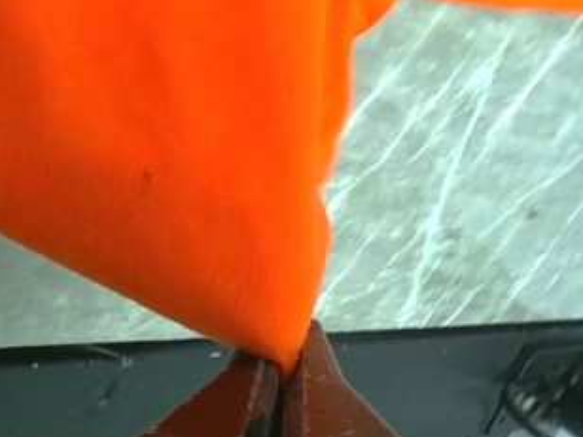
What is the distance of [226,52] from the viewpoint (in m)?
0.20

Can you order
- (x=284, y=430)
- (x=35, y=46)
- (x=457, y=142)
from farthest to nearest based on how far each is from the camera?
(x=457, y=142) > (x=35, y=46) > (x=284, y=430)

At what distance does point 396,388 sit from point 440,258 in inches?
3.17

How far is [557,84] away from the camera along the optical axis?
0.36m

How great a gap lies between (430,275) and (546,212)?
0.309ft

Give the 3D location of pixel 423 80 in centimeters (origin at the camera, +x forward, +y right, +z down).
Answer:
(29.2, 5.2, -5.4)

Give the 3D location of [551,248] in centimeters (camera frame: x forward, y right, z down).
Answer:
(44.0, 15.7, 1.8)

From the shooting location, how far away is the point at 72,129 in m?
0.18

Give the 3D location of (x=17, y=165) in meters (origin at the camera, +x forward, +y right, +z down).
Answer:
(0.177, -0.064, -0.012)

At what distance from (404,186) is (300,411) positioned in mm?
232

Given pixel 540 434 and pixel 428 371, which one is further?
pixel 540 434

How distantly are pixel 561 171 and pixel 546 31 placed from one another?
0.10 metres

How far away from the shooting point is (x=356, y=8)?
9.53 inches

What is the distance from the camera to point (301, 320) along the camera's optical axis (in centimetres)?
14.3

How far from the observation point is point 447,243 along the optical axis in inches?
14.20

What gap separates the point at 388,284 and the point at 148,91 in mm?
187

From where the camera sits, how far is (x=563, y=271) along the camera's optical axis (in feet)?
1.53

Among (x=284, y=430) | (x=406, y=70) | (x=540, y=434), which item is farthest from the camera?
(x=540, y=434)

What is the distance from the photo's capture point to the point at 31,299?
0.23m

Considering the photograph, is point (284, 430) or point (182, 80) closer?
point (284, 430)

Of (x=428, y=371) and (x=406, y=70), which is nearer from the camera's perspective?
(x=406, y=70)

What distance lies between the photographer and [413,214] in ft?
1.09

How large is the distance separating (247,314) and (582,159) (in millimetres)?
318
